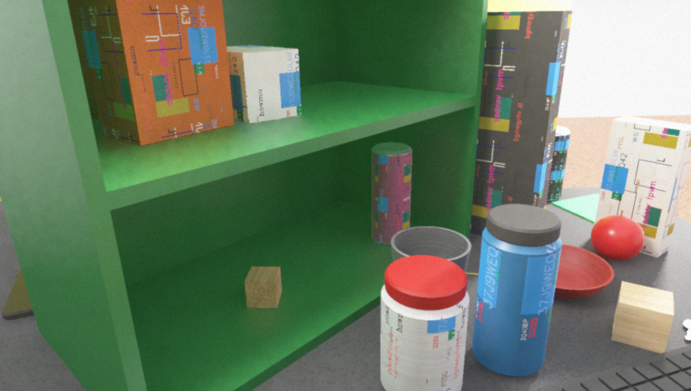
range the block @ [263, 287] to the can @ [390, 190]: 8.3 inches
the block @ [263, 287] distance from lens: 20.5 inches
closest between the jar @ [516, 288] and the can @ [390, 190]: the jar
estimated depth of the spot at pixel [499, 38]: 24.3 inches
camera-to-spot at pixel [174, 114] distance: 16.4 inches
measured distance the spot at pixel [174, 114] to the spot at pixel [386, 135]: 14.5 inches
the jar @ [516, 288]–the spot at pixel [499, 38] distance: 13.9 inches
